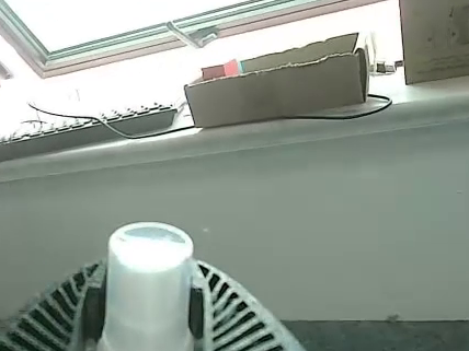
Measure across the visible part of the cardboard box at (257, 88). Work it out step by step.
Actual size ≈ 17.5 cm
Edge pixels: (188, 103), (369, 65)
Apparent size = √((369 − 188)² + (103 − 65)²) = 185 px
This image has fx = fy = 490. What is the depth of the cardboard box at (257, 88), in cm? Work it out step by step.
Distance = focal length × actual size / apparent size = 490 × 17.5 / 185 = 46.4 cm
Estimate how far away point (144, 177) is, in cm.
60.0
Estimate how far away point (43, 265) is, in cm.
71.8
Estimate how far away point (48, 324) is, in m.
0.102
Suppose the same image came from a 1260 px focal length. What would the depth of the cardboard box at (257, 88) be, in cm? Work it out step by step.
Distance = focal length × actual size / apparent size = 1260 × 17.5 / 185 = 119.2 cm
